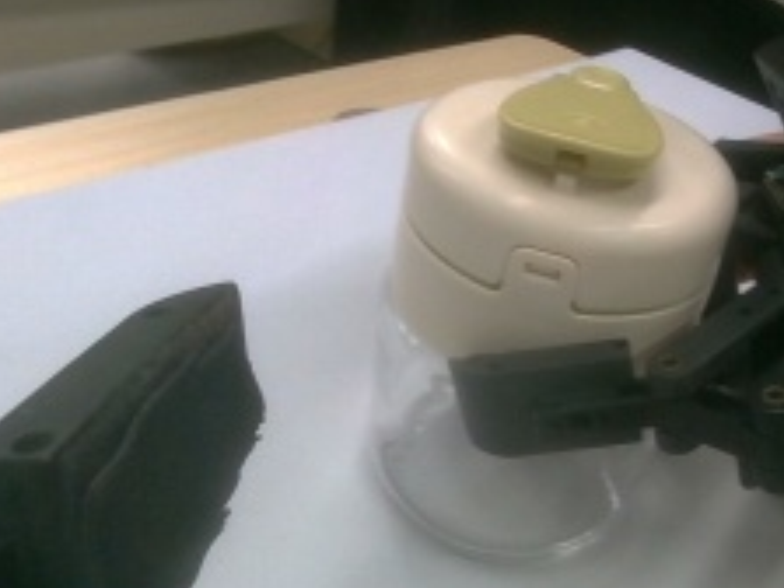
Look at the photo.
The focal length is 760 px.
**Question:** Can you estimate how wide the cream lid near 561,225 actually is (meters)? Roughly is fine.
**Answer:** 0.07 meters or so.

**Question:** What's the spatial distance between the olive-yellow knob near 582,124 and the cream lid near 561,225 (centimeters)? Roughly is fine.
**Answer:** Close to 2 centimeters.

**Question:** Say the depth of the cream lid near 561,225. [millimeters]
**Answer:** 152 millimeters.

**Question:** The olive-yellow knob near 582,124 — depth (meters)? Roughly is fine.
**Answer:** Close to 0.16 meters.

